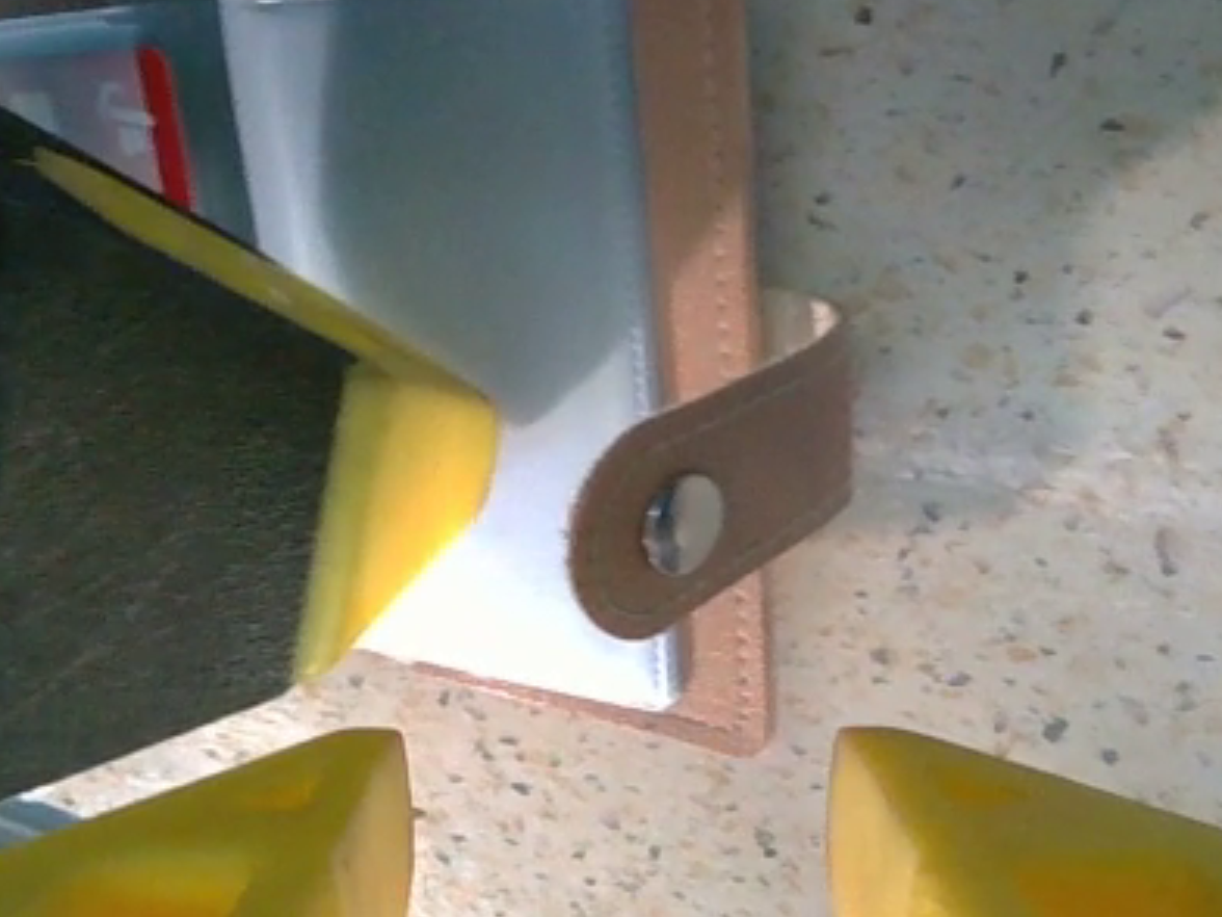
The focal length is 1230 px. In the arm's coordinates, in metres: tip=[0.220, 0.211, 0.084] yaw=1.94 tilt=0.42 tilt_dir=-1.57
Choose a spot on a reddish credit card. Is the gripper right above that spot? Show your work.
Reddish credit card: pixel (107, 104)
Where the gripper would land: (753, 571)
Offset right in the image ≈ -0.102 m
Offset up in the image ≈ 0.042 m
Image right, in the arm's axes = (cos(yaw), sin(yaw)) = (cos(1.94), sin(1.94)) = (-0.361, 0.933)
Image up, in the arm's axes = (-sin(yaw), cos(yaw)) = (-0.933, -0.361)
Move = offset right × image right + offset up × image up = -0.102 × (-0.361, 0.933) + 0.042 × (-0.933, -0.361) = (-0.002, -0.110) m
Goal = tip + move = (0.220, 0.211) + (-0.002, -0.110) = (0.218, 0.101) m
Distance to move = √((-0.002)² + (-0.110)²) = 0.110 m
Lined up (within 0.02 m)? 0.110 ≥ 0.02, so no
